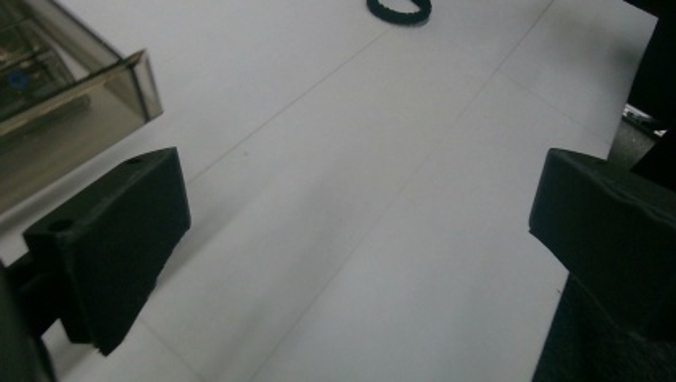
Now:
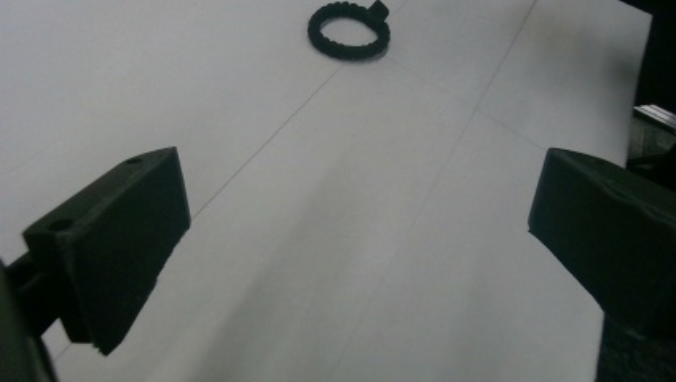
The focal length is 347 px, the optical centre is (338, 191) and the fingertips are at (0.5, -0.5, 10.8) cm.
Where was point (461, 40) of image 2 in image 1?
[489, 20]
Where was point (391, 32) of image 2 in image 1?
[432, 6]
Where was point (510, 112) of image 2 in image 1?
[526, 75]
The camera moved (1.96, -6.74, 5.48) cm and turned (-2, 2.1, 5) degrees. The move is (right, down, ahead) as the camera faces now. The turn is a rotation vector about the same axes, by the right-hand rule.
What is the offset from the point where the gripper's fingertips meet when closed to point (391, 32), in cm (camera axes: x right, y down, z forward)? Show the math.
In image 1: (432, 6)
Lens distortion: small
Corrected for the turn = (432, 6) rotated by (2, -2.1, -5) degrees = (403, -15)
Shift in y = -15 - 32 = -47 px
Pixels from centre = -15 - 191 = -206 px
Depth = (focal length * move down - pixels from centre * move ahead) / shift = (347 * (-6.74) - (-206) * 5.48) / (-47) = (-2338.78 - (-1128.88)) / (-47) = -1209.9 / (-47) = 25.7 cm
Right of the camera = (x - centre x) * depth / focal length = (391 - 338) * 25.7 / 347 = 3.9 cm
Down from the camera = (y - centre y) * depth / focal length = (32 - 191) * 25.7 / 347 = -11.8 cm
From the fingertips = (right, down, depth) - fingertips = (3.9, -11.8, 25.7) - (0.5, -0.5, 10.8) = (3.4, -11.3, 14.9) cm
Between the fingers? no
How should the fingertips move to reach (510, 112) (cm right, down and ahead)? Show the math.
In image 1: (526, 75)
Lens distortion: small
Corrected for the turn = (526, 75) rotated by (2, -2.1, -5) degrees = (501, 48)
Shift in y = 48 - 112 = -64 px
Pixels from centre = 48 - 191 = -143 px
Depth = (focal length * move down - pixels from centre * move ahead) / shift = (347 * (-6.74) - (-143) * 5.48) / (-64) = (-2338.78 - (-783.64)) / (-64) = -1555.14 / (-64) = 24.3 cm
Right of the camera = (x - centre x) * depth / focal length = (510 - 338) * 24.3 / 347 = 12.0 cm
Down from the camera = (y - centre y) * depth / focal length = (112 - 191) * 24.3 / 347 = -5.5 cm
From the fingertips = (right, down, depth) - fingertips = (12.0, -5.5, 24.3) - (0.5, -0.5, 10.8) = (11.5, -5.0, 13.5) cm
Between the fingers? no
